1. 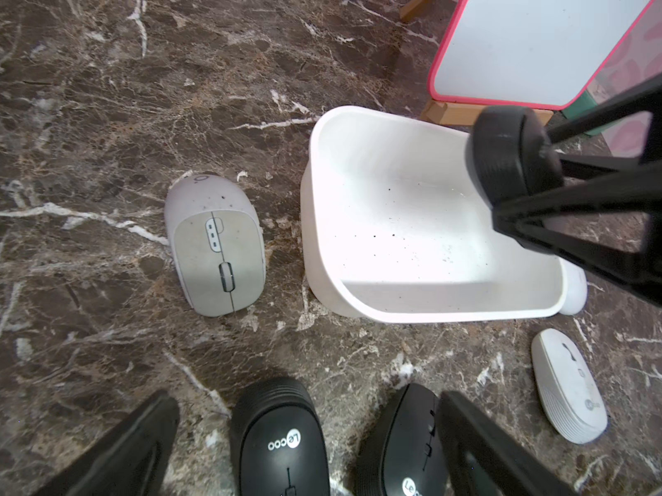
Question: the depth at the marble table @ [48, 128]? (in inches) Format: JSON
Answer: {"value_in": 7.5}

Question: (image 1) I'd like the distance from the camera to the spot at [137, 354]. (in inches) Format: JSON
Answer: {"value_in": 6.8}

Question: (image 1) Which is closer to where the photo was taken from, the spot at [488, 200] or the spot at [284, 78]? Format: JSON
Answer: {"value": "spot at [488, 200]"}

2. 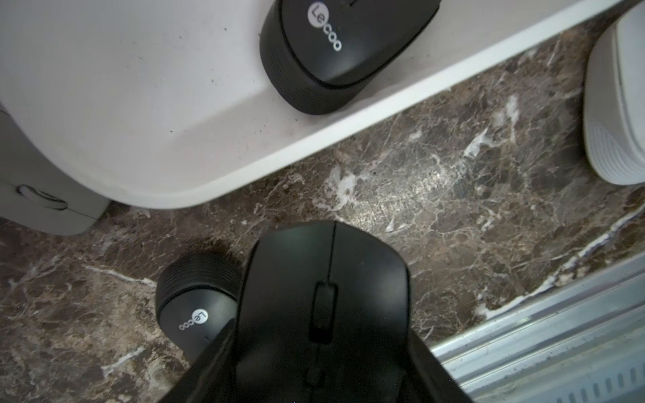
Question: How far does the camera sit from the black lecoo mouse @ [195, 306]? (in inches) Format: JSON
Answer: {"value_in": 5.4}

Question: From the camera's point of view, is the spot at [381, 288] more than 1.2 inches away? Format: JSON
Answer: {"value": true}

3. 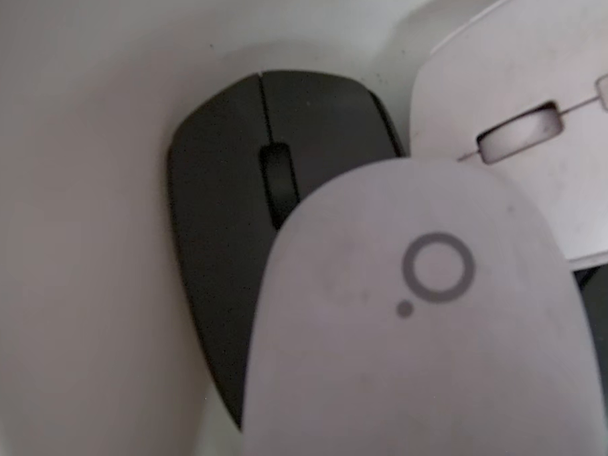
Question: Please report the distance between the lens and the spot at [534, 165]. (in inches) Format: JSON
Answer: {"value_in": 3.2}

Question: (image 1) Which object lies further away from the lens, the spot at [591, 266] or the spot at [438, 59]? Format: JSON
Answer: {"value": "spot at [438, 59]"}

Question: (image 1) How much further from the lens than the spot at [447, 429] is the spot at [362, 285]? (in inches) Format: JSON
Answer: {"value_in": 6.2}

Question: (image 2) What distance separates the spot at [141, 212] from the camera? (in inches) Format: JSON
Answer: {"value_in": 6.0}

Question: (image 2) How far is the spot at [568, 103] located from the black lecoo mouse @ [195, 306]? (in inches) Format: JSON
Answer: {"value_in": 10.4}

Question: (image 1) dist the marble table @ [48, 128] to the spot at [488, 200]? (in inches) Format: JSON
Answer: {"value_in": 12.1}

